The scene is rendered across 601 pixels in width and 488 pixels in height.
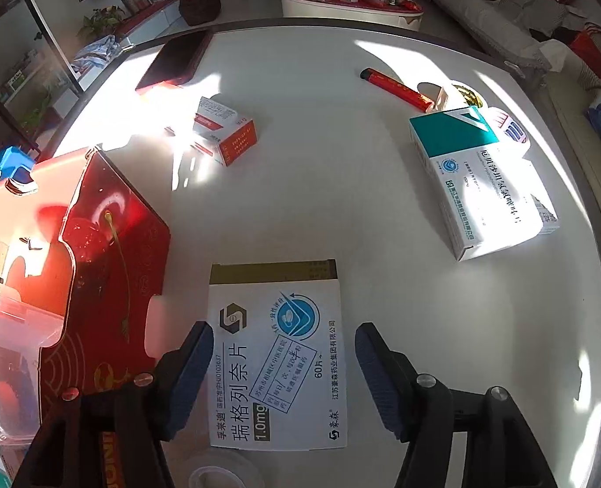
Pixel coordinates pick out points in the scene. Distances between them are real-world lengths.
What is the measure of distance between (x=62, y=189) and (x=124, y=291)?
0.069 meters

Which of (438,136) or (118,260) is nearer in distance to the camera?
(118,260)

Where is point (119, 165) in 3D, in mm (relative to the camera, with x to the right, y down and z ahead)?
(-161, -74, 196)

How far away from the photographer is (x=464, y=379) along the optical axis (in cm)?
12.6

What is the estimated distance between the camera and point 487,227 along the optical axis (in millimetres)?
129

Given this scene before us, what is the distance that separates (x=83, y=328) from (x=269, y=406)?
0.331 ft

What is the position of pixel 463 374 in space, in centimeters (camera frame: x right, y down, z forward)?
(10.1, 7.7, 12.8)

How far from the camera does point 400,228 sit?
0.166 m

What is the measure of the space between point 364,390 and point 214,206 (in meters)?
0.148

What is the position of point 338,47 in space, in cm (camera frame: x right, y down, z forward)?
(5.1, -24.5, 26.6)

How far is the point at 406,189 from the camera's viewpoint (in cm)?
17.8

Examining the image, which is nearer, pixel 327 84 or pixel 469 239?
pixel 469 239

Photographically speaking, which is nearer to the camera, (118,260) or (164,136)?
(118,260)

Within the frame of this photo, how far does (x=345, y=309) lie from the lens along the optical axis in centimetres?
14.6

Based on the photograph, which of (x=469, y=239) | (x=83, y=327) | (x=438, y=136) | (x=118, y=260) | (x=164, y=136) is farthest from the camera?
(x=164, y=136)

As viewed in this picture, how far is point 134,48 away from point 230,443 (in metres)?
0.575

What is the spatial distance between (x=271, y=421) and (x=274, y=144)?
0.186 m

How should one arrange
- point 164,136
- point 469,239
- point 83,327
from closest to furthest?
point 83,327, point 469,239, point 164,136

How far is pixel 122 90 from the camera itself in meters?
0.254

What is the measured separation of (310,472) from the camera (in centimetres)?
10.8

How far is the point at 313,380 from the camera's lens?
5.15 inches

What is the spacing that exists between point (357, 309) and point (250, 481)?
0.393 feet

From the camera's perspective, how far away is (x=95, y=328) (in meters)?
0.083
